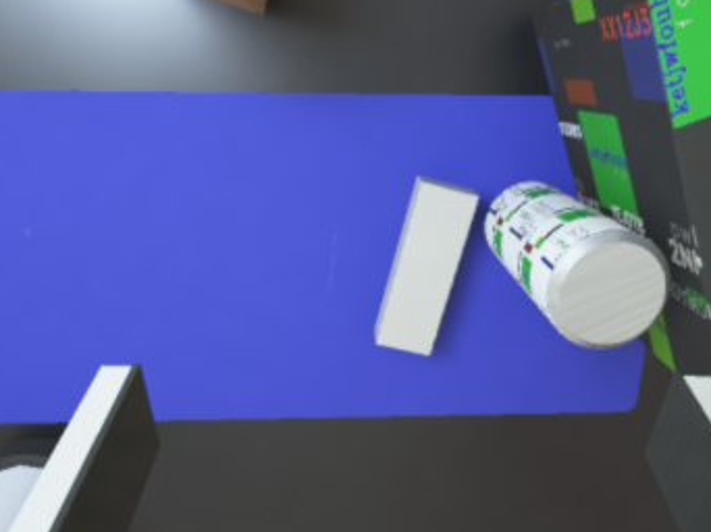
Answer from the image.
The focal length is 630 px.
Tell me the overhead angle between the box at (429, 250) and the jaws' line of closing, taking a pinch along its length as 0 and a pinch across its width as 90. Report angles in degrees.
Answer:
77
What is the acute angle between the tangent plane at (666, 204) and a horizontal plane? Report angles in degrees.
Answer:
90
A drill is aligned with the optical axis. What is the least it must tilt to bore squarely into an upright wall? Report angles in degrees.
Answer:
74
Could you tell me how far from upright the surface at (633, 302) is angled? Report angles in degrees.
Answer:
90
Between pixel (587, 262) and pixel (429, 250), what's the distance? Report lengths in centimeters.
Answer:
12
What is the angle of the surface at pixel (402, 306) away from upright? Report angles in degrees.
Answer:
89
